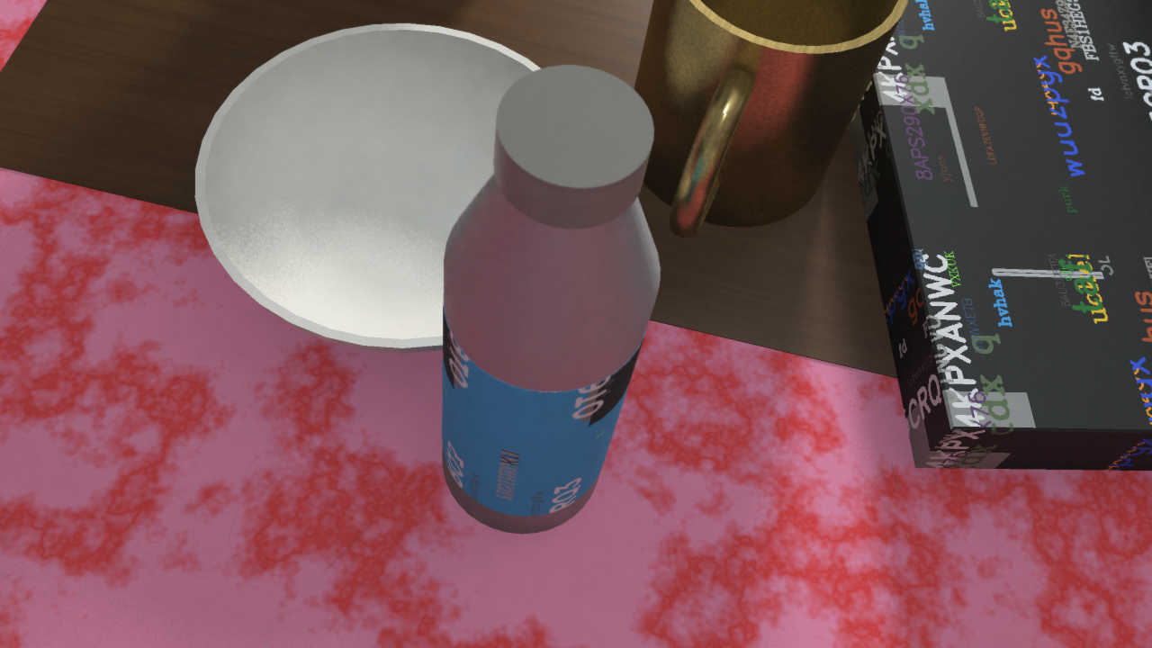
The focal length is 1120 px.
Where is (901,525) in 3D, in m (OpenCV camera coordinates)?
(0.101, 0.063, 0.349)

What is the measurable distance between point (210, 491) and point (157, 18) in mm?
193

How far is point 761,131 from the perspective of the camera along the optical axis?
355 millimetres

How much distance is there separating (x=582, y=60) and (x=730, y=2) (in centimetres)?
6.2

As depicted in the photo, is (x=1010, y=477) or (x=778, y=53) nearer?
(x=778, y=53)

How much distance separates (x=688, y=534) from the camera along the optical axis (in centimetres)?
34.0

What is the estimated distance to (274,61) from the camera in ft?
1.22

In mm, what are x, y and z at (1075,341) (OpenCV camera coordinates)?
(158, 6, 353)

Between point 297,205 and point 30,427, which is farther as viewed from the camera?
point 297,205

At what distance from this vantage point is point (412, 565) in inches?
12.83

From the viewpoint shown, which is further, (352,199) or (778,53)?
(352,199)

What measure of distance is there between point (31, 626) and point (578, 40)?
0.28 metres

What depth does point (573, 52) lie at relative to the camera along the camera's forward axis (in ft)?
1.42

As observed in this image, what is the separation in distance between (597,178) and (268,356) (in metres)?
0.18

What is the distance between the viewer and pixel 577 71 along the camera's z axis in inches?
8.59

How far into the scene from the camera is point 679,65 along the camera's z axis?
1.152ft

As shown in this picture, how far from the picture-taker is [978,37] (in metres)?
0.42

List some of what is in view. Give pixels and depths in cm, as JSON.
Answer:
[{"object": "bowl", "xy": [354, 177], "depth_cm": 38.8}]
